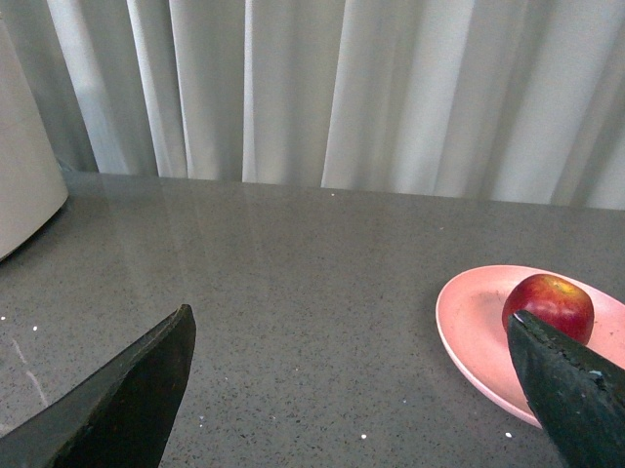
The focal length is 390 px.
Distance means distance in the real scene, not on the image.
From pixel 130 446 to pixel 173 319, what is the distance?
27mm

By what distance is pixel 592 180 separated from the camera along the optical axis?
69.4 centimetres

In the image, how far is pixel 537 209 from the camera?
2.241 feet

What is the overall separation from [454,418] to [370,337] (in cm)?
11.3

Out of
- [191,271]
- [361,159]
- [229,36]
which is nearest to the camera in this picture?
[191,271]

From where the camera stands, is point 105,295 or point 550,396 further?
point 105,295

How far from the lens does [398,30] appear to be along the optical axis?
23.53 inches

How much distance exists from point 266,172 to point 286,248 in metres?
0.23

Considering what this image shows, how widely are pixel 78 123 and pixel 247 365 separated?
0.66m

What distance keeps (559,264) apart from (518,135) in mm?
246

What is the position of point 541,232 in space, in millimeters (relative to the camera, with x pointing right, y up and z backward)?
(362, 11, -611)

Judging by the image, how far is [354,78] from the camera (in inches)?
24.45

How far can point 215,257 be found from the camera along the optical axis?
0.55 metres

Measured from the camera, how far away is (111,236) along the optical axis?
0.59 meters

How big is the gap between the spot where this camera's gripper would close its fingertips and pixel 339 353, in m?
0.31

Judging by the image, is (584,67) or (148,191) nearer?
(584,67)

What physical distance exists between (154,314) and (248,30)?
43.2 centimetres

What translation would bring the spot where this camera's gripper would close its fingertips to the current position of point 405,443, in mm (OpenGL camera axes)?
(68, -146, -216)

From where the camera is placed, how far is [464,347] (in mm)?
401

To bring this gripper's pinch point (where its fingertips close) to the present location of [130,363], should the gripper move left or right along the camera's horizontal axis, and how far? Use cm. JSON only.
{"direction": "left", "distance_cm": 4.5}

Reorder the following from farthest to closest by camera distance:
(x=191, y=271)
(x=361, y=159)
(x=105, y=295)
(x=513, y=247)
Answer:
(x=361, y=159) > (x=513, y=247) > (x=191, y=271) > (x=105, y=295)

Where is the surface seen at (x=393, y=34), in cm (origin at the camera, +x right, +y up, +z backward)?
(12.6, 31.8, -60.0)

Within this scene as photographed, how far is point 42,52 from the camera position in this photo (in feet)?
2.28

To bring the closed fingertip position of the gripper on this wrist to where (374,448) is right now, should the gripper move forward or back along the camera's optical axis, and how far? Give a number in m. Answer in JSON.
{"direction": "forward", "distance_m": 0.212}

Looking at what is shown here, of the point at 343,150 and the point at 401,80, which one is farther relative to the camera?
the point at 343,150

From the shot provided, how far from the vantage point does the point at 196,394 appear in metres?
0.35

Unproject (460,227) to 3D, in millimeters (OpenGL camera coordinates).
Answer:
(237, 19, -622)
